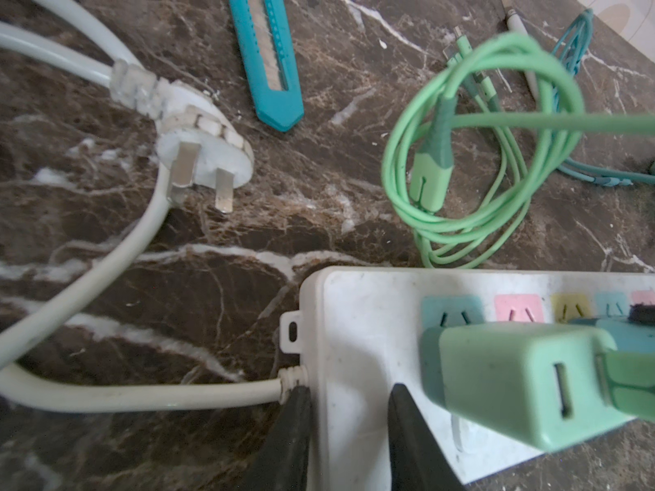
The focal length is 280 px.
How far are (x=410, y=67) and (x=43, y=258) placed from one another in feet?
0.694

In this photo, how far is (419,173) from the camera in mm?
102

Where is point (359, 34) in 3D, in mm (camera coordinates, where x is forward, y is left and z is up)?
(176, -21, 127)

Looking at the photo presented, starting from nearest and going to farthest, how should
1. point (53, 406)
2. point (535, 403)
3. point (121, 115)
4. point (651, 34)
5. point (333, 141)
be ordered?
point (535, 403) < point (53, 406) < point (121, 115) < point (333, 141) < point (651, 34)

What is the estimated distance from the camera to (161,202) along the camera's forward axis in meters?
0.110

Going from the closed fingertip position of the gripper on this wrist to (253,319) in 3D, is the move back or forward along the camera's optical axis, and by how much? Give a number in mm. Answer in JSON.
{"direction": "forward", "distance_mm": 24}

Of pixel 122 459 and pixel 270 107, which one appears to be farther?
pixel 270 107

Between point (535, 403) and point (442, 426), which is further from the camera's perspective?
point (442, 426)

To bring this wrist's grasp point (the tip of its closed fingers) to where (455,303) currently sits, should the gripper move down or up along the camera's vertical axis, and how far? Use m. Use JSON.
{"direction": "up", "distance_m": 0.027}

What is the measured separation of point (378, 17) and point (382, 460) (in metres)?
0.233

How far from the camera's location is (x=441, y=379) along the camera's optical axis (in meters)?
0.093

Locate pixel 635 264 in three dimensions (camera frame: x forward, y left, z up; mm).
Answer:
(229, -279, -16)

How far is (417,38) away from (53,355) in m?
0.252

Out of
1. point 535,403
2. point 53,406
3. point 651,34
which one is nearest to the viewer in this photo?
point 535,403

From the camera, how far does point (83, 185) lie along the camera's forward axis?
0.110 metres

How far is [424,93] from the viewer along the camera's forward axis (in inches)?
3.35

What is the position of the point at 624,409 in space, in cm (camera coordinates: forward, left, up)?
(6.5, -7.6, -3.9)

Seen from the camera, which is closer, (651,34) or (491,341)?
(491,341)

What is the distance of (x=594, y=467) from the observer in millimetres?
161

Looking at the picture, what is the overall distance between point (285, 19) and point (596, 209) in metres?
0.284

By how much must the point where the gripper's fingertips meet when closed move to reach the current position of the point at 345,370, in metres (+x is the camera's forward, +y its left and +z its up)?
(0.000, 0.000, 0.011)

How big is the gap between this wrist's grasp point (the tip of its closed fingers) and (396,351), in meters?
0.026

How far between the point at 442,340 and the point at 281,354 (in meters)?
0.065

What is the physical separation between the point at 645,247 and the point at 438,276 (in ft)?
0.937

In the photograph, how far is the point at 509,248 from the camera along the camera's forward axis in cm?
17.9

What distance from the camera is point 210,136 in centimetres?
9.8

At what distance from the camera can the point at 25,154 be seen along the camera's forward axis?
106 millimetres
